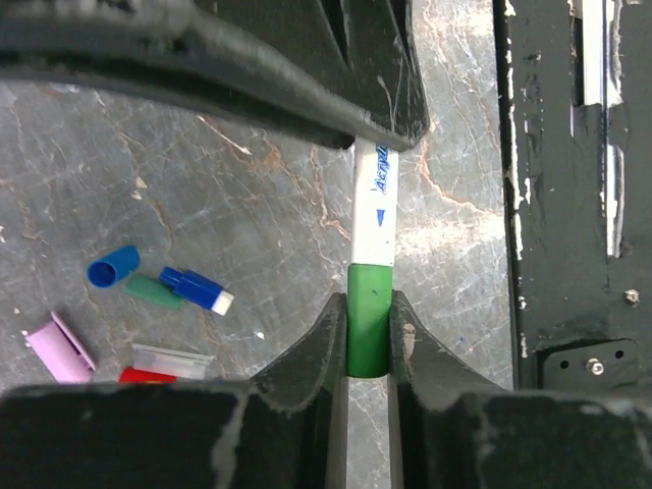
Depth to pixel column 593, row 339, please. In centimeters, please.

About 28.1 centimeters

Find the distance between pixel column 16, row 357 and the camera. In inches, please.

About 10.8 inches

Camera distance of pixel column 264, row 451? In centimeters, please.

About 4.3 centimeters

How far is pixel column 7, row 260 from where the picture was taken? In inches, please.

About 10.3 inches

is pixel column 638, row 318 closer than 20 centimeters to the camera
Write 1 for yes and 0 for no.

0

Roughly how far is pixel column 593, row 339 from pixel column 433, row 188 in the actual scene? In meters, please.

About 0.155 meters

